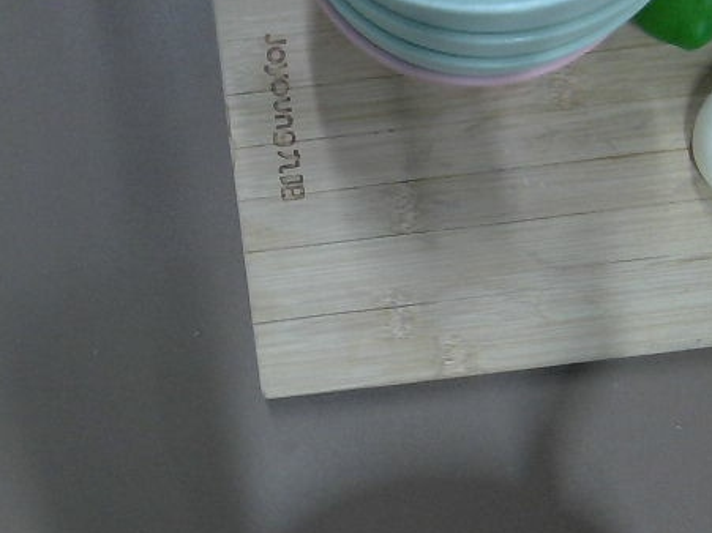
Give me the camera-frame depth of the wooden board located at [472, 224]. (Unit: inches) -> 12.4 in
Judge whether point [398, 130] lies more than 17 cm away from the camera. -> yes
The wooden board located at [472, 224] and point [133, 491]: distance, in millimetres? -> 194 mm
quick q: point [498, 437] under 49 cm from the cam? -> yes
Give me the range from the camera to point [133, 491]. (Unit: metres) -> 0.325 m
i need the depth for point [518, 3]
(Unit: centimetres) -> 19.6 cm
